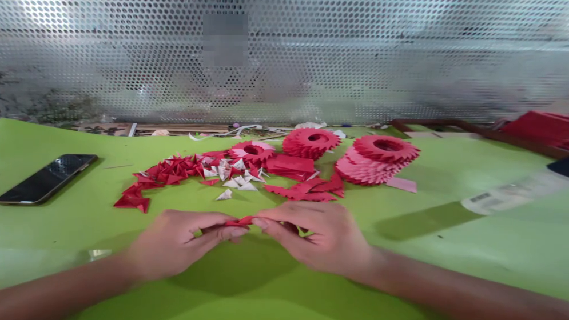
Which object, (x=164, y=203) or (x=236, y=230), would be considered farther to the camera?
(x=164, y=203)

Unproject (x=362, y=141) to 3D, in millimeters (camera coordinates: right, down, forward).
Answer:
(130, -42, 377)

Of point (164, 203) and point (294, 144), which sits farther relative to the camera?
point (294, 144)

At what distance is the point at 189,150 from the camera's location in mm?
396

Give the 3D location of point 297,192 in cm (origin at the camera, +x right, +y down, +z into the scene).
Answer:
(1.8, 7.3, 31.5)

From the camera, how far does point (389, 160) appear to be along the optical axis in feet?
1.133

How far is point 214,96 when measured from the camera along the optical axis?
2.513 ft

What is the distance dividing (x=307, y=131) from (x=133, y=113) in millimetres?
495

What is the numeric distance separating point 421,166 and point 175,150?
0.560 metres

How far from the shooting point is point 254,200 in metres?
0.298

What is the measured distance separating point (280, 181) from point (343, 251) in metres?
0.208

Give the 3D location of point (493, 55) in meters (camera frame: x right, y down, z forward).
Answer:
(1.003, -0.691, 1.297)

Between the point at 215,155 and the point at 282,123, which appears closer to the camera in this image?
the point at 215,155

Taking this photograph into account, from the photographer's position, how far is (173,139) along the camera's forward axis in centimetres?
42.4

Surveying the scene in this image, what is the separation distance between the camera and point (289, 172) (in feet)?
1.217

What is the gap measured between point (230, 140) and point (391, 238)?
40.2cm

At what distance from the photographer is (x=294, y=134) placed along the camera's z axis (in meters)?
0.422

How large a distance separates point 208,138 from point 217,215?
342 millimetres

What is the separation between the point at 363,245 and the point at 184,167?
31.2 cm

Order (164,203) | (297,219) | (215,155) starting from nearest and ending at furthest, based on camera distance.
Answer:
(297,219), (164,203), (215,155)

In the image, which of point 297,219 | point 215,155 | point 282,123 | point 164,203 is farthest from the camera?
point 282,123

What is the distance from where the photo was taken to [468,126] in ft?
2.429

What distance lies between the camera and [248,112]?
0.679 metres
